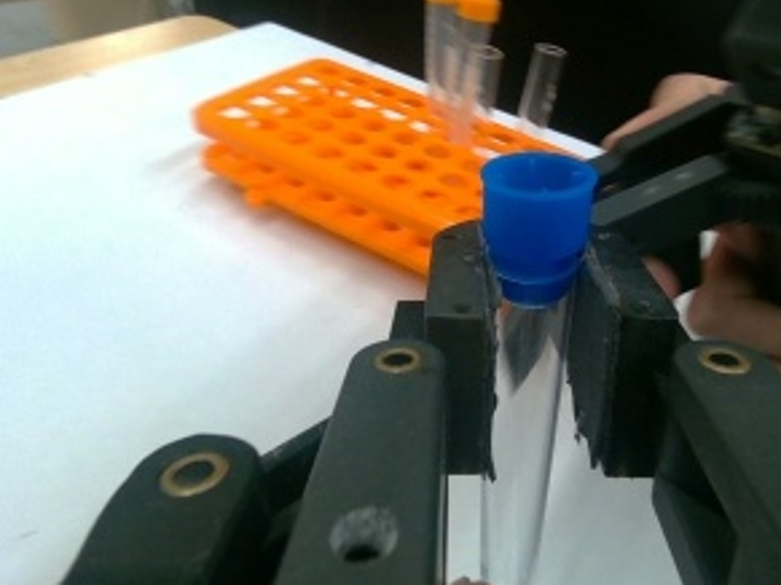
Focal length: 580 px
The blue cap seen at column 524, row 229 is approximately 1.7 centimeters in width.
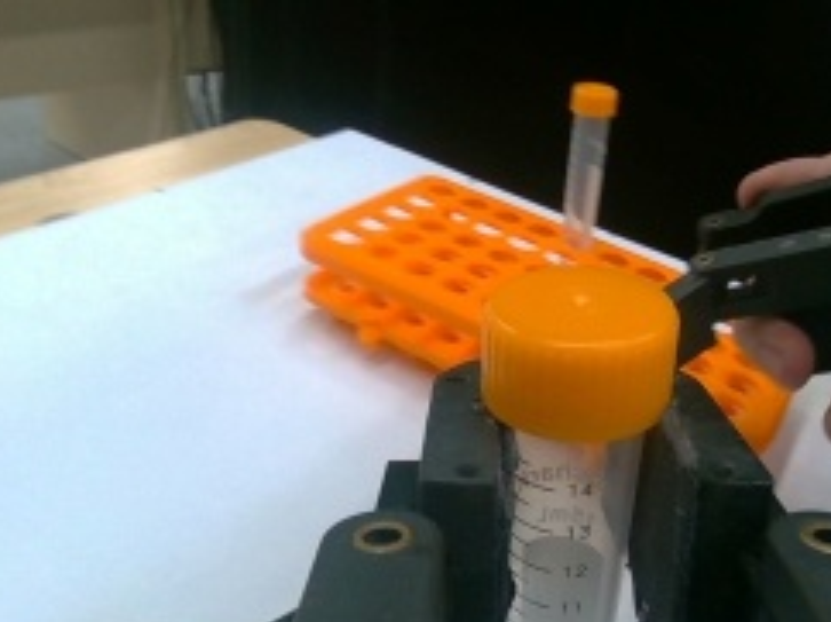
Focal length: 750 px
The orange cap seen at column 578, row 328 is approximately 2.3 centimeters in width.
